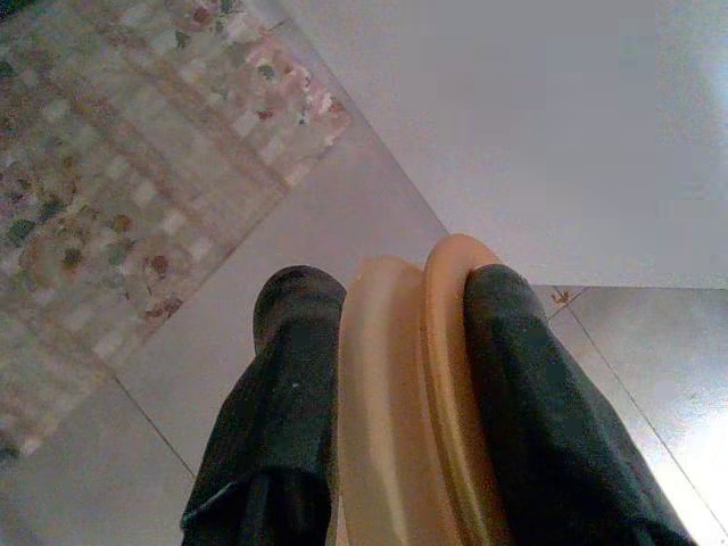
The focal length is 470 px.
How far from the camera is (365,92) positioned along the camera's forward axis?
583 mm

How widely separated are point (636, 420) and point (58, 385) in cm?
84.5

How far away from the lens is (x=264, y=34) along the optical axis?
2.084ft

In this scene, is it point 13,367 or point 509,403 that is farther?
point 13,367

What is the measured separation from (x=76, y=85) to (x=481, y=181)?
1.783ft

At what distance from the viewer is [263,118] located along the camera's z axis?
2.101 feet

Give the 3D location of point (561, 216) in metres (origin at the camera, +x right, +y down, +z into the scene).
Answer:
(0.161, -0.046, 0.387)

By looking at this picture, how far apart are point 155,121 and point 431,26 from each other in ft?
1.409

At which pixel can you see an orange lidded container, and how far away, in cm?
(414, 398), 6.6 cm

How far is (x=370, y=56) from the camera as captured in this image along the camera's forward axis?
49.6 centimetres

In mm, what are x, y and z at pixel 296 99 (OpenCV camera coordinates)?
(-101, -240, 644)

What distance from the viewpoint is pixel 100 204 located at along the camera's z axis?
62.1 cm

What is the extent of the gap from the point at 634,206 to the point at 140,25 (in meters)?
0.641

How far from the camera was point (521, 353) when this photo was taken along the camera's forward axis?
0.207 ft

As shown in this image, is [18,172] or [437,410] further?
[18,172]

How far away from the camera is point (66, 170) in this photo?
614mm

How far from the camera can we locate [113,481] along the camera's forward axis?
25.21 inches

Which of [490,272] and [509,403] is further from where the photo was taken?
[490,272]
